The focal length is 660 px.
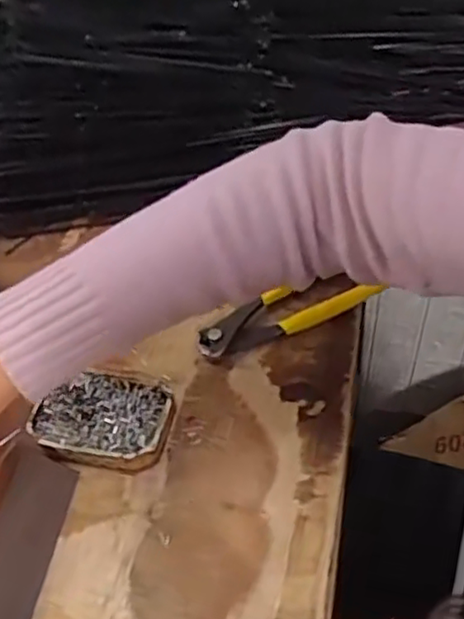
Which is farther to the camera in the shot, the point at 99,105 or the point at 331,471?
the point at 99,105

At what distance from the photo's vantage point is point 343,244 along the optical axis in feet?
1.200

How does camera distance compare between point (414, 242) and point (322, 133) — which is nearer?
point (414, 242)

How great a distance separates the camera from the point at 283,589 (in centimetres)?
35.7

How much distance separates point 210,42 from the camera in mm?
578

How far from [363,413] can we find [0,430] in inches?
35.05

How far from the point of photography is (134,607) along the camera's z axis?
14.29 inches

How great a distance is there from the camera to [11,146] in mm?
584

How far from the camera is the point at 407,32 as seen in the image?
585mm

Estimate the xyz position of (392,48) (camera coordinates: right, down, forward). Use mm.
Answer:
(140, -224, 583)

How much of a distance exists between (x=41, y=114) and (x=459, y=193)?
38.6cm

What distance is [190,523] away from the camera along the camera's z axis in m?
0.392

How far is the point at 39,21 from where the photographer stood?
23.31 inches

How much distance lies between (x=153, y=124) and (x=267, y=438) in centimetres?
30.1

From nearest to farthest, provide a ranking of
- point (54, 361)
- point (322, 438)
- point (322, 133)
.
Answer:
point (54, 361) → point (322, 133) → point (322, 438)

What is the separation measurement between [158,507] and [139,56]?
0.378m

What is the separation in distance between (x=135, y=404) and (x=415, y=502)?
213 millimetres

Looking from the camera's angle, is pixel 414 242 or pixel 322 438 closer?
pixel 414 242

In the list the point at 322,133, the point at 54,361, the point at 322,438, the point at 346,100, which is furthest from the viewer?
the point at 346,100

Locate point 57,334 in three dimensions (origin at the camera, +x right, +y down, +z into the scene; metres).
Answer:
(-0.086, 0.013, 0.332)

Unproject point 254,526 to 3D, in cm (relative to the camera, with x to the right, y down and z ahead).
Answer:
(1.4, 13.1, 38.6)

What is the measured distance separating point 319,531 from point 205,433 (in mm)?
101

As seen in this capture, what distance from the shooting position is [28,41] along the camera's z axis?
0.590m
